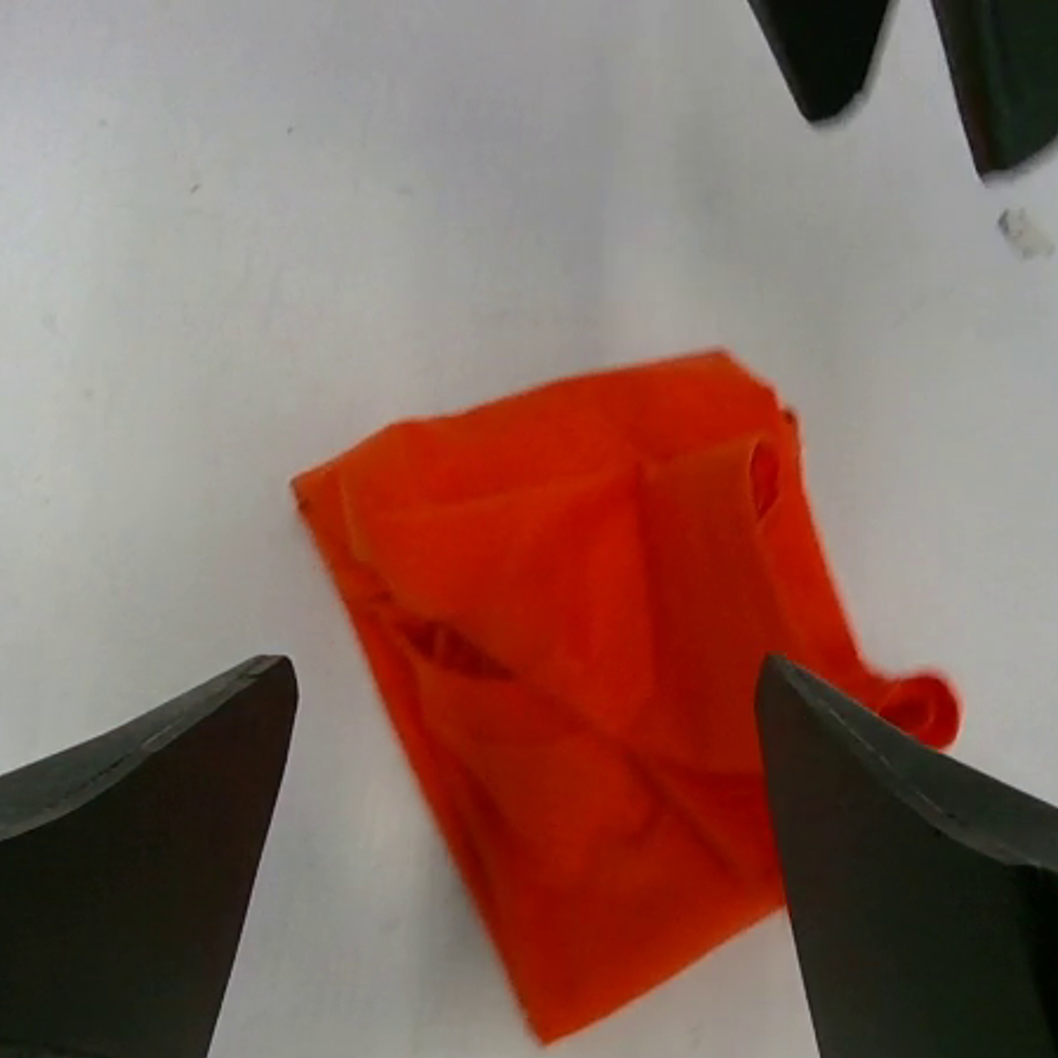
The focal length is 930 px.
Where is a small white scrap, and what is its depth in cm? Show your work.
Location: (1028, 241)
Edges: (1003, 212), (1042, 256)
Span in the image = √((1042 - 1003)² + (256 - 212)²) = 59 px
Physical span ≈ 3.0 cm
Distance from the camera = focal length × physical span / span in the image = 930 × 3.0 / 59 = 47.3 cm
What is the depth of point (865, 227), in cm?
43.6
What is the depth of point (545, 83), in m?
0.413
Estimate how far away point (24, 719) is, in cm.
29.0
